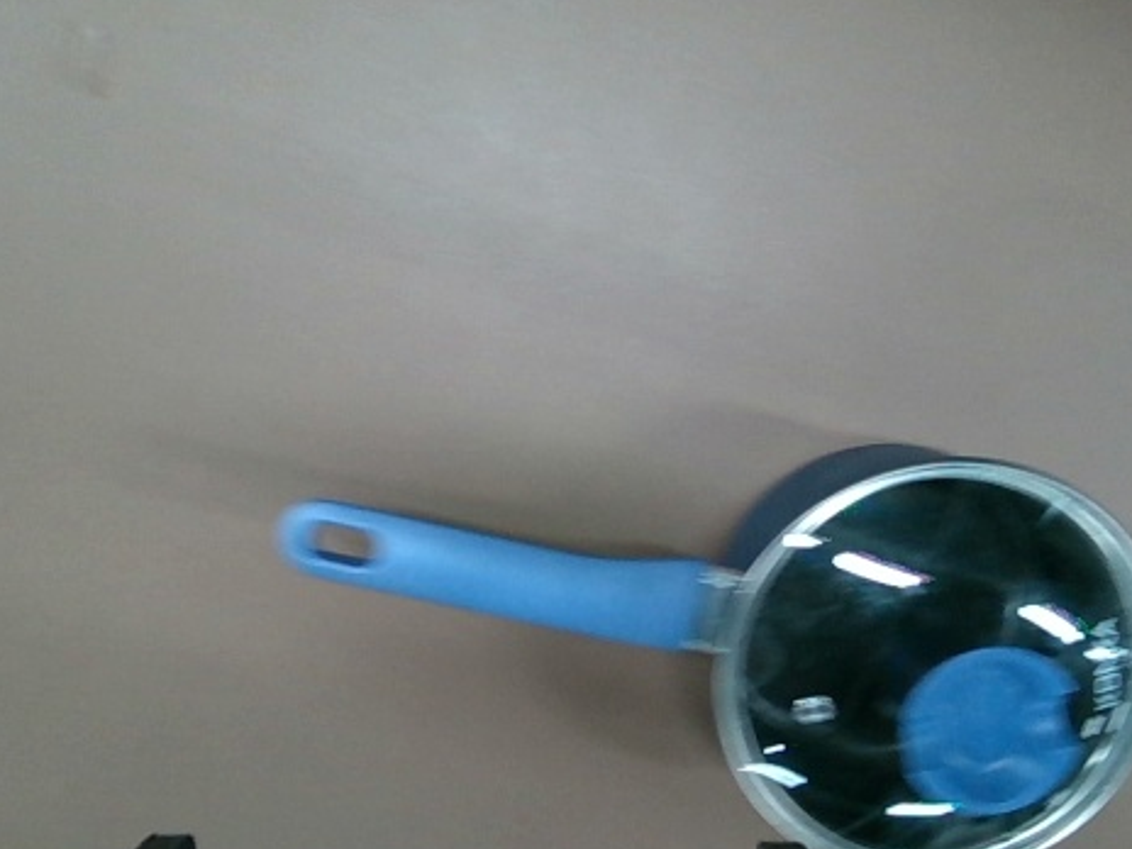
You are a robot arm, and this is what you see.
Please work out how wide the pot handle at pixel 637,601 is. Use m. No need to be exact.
I'd say 0.03 m.
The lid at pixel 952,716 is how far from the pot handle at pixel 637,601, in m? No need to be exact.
Somewhere around 0.12 m.
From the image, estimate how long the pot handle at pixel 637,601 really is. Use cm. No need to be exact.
I make the pot handle at pixel 637,601 about 17 cm.
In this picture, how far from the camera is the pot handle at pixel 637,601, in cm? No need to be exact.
It's about 36 cm away.
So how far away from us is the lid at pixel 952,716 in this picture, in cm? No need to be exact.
It's about 32 cm away.
